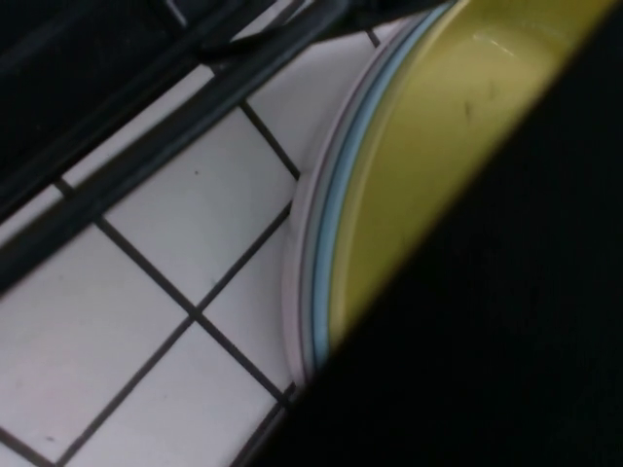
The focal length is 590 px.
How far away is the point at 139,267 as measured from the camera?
174 millimetres

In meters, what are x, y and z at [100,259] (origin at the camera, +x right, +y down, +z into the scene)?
(-0.060, 0.006, 0.168)

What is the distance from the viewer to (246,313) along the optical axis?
0.193 meters

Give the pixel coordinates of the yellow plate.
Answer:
(439, 146)

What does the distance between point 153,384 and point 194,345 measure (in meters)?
0.016

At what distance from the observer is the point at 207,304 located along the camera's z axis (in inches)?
7.33

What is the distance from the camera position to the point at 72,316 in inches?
6.46

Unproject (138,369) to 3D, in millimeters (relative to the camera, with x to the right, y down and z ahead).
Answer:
(-51, 38, 175)

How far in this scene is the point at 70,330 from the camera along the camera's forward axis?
0.538ft

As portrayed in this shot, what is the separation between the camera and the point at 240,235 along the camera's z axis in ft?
0.627

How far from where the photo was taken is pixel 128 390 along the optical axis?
0.174 meters

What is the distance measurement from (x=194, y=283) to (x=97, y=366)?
36mm

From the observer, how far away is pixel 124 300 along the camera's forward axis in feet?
0.562

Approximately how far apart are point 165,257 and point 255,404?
0.060 metres

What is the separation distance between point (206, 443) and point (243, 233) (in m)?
0.068
